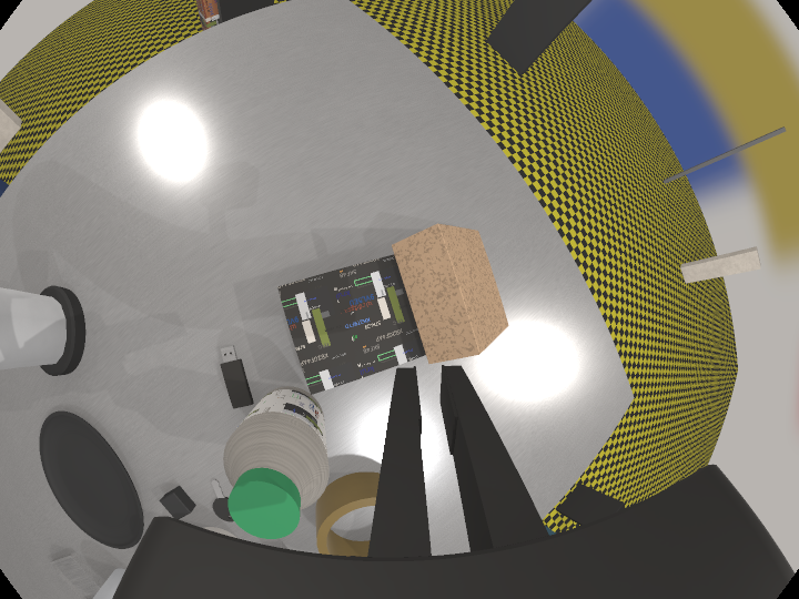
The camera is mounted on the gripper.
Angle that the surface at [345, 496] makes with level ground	90°
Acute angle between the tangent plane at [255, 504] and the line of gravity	90°
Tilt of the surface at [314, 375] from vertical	90°
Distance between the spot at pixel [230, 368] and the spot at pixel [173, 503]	148 millimetres
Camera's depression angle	73°
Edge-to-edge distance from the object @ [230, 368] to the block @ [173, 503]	108 millimetres
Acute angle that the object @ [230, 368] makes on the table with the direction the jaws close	77°
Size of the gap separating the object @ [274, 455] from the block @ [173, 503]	109 millimetres
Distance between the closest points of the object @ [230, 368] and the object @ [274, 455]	4 millimetres
